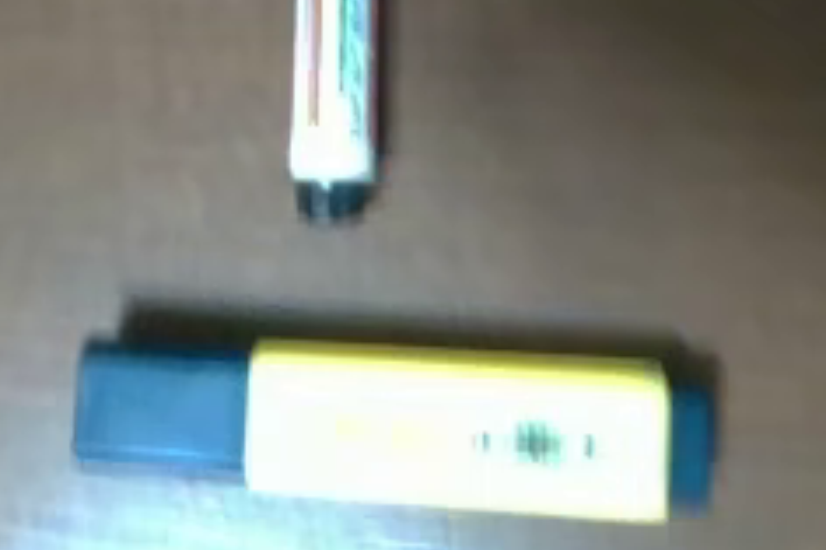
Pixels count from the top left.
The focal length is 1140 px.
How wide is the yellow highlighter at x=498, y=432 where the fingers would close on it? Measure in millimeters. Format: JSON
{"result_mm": 27}
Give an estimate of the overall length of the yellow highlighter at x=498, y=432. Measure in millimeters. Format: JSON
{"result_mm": 115}
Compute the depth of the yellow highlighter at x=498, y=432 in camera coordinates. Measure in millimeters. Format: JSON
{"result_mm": 201}
